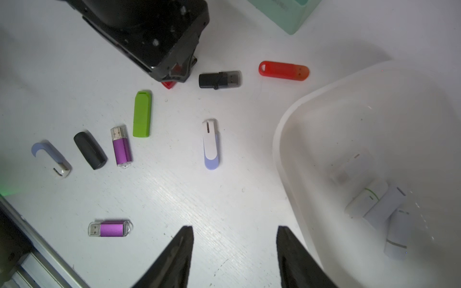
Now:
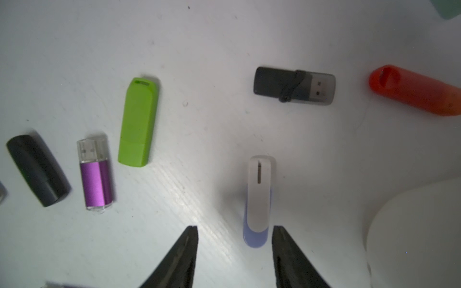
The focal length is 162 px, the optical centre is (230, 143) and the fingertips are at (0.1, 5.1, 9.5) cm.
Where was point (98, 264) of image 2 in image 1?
[125, 202]
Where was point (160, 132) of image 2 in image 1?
[154, 117]
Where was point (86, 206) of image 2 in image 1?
[116, 164]
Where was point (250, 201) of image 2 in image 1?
[205, 143]
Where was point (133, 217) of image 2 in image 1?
[143, 168]
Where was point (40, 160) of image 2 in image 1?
[91, 143]
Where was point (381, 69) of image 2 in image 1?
[261, 63]
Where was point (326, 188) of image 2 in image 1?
[247, 130]
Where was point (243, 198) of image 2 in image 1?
[202, 143]
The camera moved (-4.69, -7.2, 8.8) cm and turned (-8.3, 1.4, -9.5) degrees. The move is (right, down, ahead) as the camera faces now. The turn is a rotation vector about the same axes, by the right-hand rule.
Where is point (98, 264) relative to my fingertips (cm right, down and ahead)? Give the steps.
Same point in image 1: (125, 202)
Lens distortion: small
Corrected for the turn = (125, 202) rotated by (8.3, -1.4, 9.5) degrees = (117, 160)
Disparity in y = 160 − 264 = -104 px
Pixels from centre = 160 − 143 = 17 px
Depth = (focal length × move down − pixels from centre × move ahead) ÷ disparity = (162 × (-7.2) − 17 × 8.8) ÷ (-104) = (-1166.4 − 149.6) ÷ (-104) = -1316 ÷ (-104) = 12.7 cm
Right of the camera ≈ -10.4 cm
Down from the camera ≈ 8.9 cm
Offset = (right, down, depth) − fingertips = (-10.4, 8.9, 12.7) − (0.1, 5.1, 9.5) = (-10.5, 3.8, 3.2) cm
Between the fingers? no
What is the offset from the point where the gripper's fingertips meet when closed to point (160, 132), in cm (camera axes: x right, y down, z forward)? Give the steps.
Same point in image 1: (154, 117)
Lens distortion: small
Corrected for the turn = (154, 117) rotated by (8.3, -1.4, 9.5) degrees = (154, 78)
Disparity in y = 78 − 132 = -54 px
Pixels from centre = 78 − 143 = -65 px
Depth = (focal length × move down − pixels from centre × move ahead) ÷ disparity = (162 × (-7.2) − (-65) × 8.8) ÷ (-54) = (-1166.4 − (-572)) ÷ (-54) = -594.4 ÷ (-54) = 11.0 cm
Right of the camera = (x − centre x) × depth ÷ focal length = (160 − 230) × 11.0 ÷ 162 = -4.8 cm
Down from the camera = (y − centre y) × depth ÷ focal length = (132 − 143) × 11.0 ÷ 162 = -0.7 cm
Offset = (right, down, depth) − fingertips = (-4.8, -0.7, 11.0) − (0.1, 5.1, 9.5) = (-4.9, -5.8, 1.5) cm
Between the fingers? no
